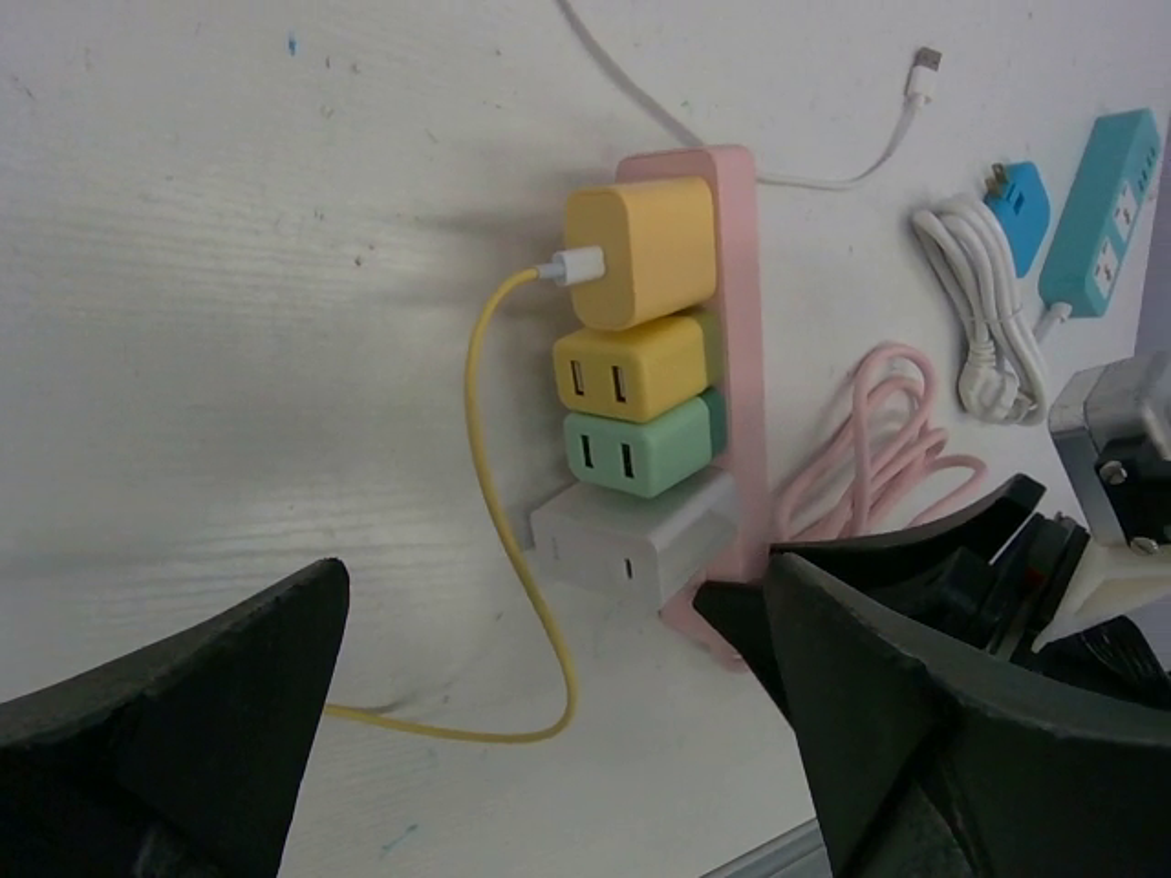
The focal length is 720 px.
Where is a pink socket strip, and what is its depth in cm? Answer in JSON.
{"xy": [725, 165], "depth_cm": 22.7}
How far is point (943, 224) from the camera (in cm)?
39.1
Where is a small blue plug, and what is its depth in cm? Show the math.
Position in the image: (1018, 200)
Edges: (1003, 165), (1037, 255)
Span in the image = √((1037 − 1003)² + (255 − 165)²) = 96 px
Real span ≈ 6.5 cm
Depth = focal length × real span / span in the image = 720 × 6.5 / 96 = 48.8 cm
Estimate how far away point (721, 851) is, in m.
0.38
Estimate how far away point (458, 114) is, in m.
0.24
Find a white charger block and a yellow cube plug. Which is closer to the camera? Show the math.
White charger block: at (608, 540), depth ≈ 24.5 cm
Yellow cube plug: at (652, 227), depth ≈ 21.0 cm
Depths: 21.0 < 24.5
Answer: yellow cube plug
